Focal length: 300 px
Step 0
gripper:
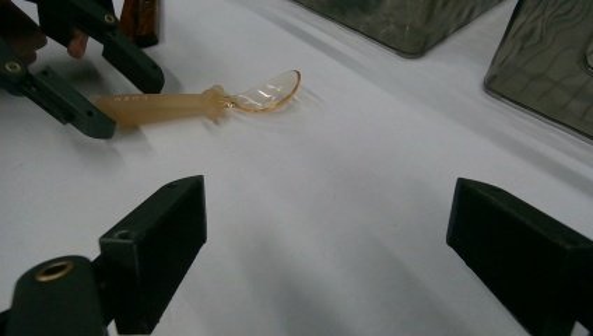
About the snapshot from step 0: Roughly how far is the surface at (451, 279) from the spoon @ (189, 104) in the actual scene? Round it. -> Roughly 0.16 m.
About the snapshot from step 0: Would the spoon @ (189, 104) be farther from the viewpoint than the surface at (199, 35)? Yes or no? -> no
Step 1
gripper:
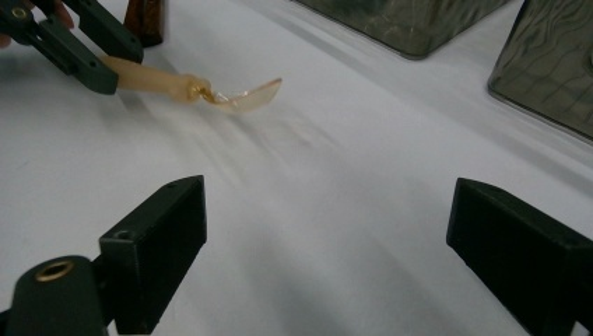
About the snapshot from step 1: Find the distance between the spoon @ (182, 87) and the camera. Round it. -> About 0.17 m from the camera.
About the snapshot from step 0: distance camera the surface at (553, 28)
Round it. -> Depth: 0.13 m.
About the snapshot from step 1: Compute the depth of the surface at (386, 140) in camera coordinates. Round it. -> The depth is 0.16 m.
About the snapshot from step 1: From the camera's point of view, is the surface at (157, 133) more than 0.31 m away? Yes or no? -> no
